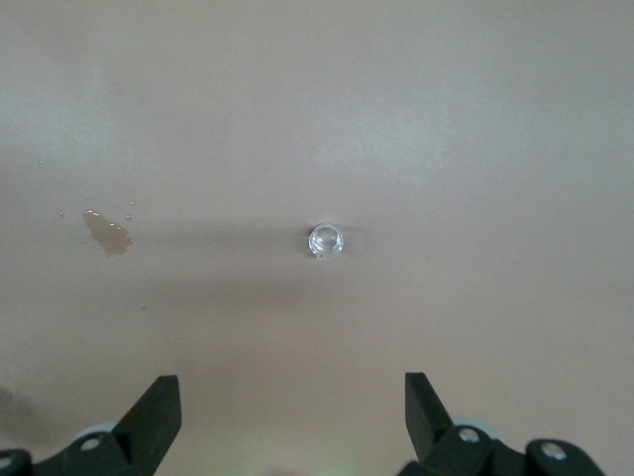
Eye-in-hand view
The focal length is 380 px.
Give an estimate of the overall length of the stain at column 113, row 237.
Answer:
about 8.5 centimeters
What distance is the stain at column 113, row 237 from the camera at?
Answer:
about 63.5 centimeters
